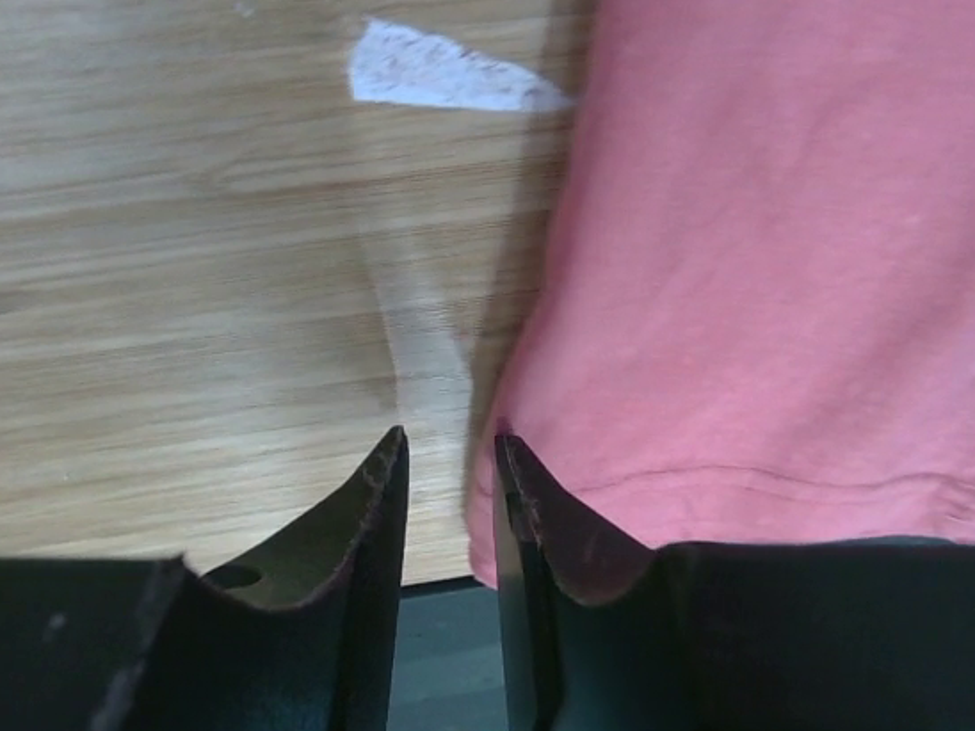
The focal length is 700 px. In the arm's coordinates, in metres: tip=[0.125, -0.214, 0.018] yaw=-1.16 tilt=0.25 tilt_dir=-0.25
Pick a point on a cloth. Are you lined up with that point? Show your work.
Cloth: at (778, 345)
Spot straight below the gripper: (446, 414)
Gap right in the picture ≈ 0.075 m
Gap up in the picture ≈ 0.013 m
Picture right, in the arm's axes = (cos(yaw), sin(yaw)) = (cos(-1.16), sin(-1.16)) = (0.399, -0.917)
Picture up, in the arm's axes = (-sin(yaw), cos(yaw)) = (0.917, 0.399)
Move = gap right × picture right + gap up × picture up = 0.075 × (0.399, -0.917) + 0.013 × (0.917, 0.399) = (0.042, -0.064) m
Target = tip + move = (0.125, -0.214) + (0.042, -0.064) = (0.167, -0.278) m
Distance to move = √(0.042² + (-0.064)²) = 0.077 m
Lined up (within 0.02 m)? 0.077 ≥ 0.02, so no
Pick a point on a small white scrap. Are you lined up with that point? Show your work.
Small white scrap: at (402, 64)
Spot straight below the gripper: (446, 414)
Gap right in the picture ≈ -0.006 m
Gap up in the picture ≈ 0.076 m
Picture right, in the arm's axes = (cos(yaw), sin(yaw)) = (cos(-1.16), sin(-1.16)) = (0.399, -0.917)
Picture up, in the arm's axes = (-sin(yaw), cos(yaw)) = (0.917, 0.399)
Move = gap right × picture right + gap up × picture up = -0.006 × (0.399, -0.917) + 0.076 × (0.917, 0.399) = (0.067, 0.036) m
Target = tip + move = (0.125, -0.214) + (0.067, 0.036) = (0.192, -0.178) m
Distance to move = √(0.067² + 0.036²) = 0.076 m
Lined up (within 0.02 m)? 0.076 ≥ 0.02, so no
